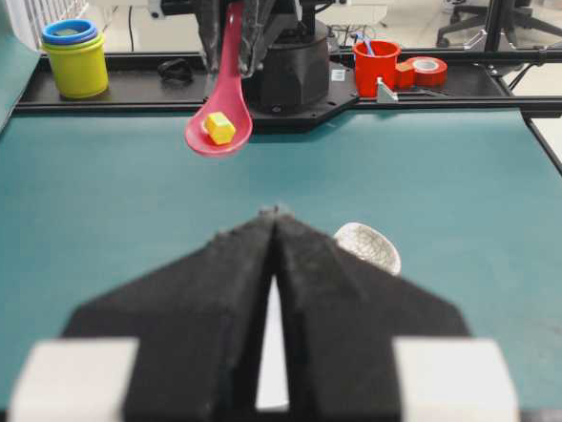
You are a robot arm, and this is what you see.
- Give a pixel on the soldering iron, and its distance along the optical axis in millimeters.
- This photo doesn't show any soldering iron.
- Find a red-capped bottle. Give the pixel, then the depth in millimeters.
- I can't find the red-capped bottle in this picture.
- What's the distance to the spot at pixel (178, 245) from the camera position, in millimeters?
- about 585 mm
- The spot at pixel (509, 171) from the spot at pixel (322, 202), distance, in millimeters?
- about 221 mm
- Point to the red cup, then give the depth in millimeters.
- (375, 66), 825 mm
